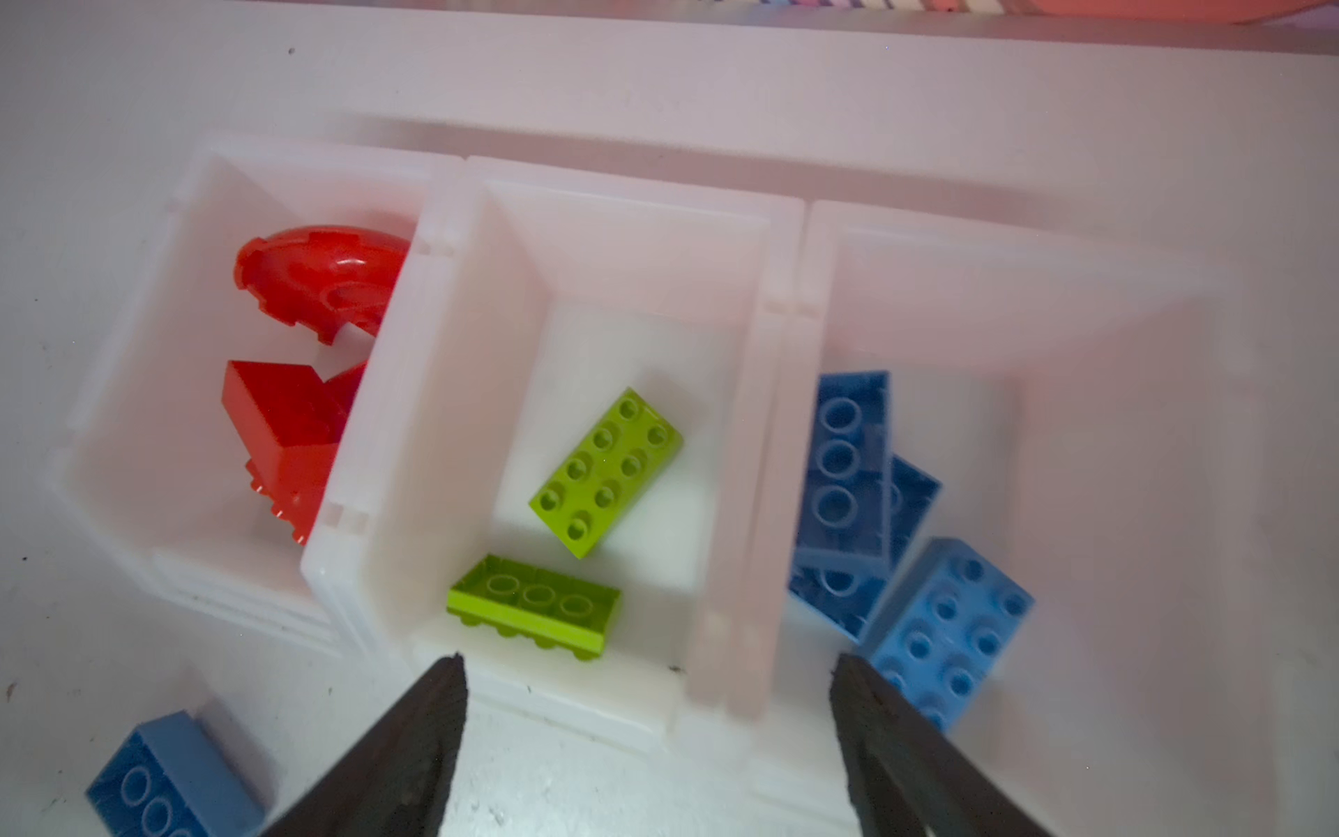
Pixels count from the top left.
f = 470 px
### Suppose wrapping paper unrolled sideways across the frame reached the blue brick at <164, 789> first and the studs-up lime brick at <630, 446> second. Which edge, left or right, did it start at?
Left

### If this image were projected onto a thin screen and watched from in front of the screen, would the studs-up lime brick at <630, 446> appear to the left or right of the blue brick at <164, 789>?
Right

